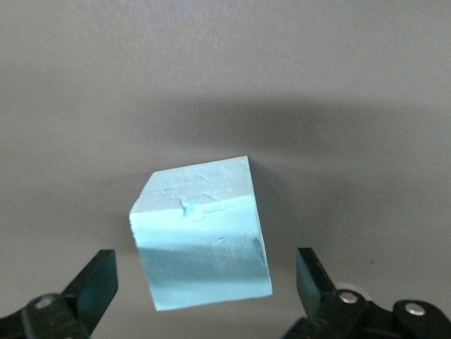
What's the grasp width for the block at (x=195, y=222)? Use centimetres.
6 centimetres
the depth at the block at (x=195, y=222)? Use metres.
0.14 metres
